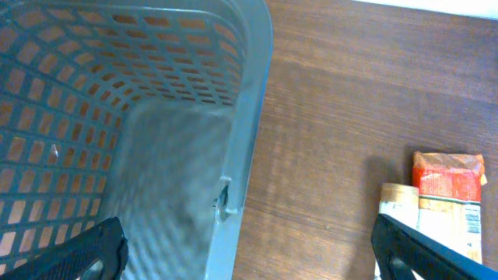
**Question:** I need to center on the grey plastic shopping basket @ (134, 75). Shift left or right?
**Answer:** Left.

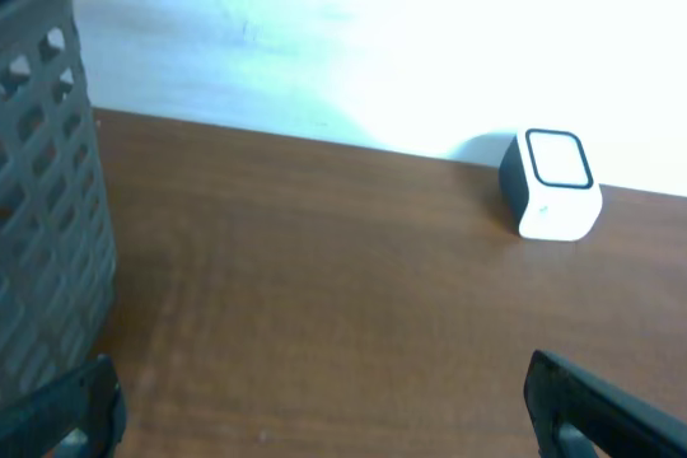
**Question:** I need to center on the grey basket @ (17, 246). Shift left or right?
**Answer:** Left.

